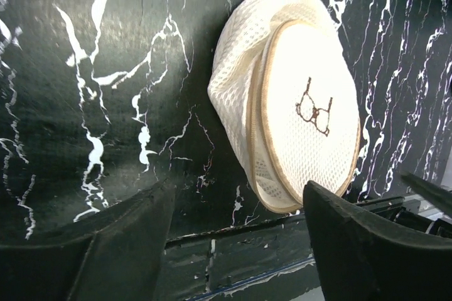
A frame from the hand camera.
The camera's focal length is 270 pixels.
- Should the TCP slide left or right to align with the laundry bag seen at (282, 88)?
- Confirmed: right.
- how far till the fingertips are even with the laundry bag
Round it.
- 4 inches ahead.
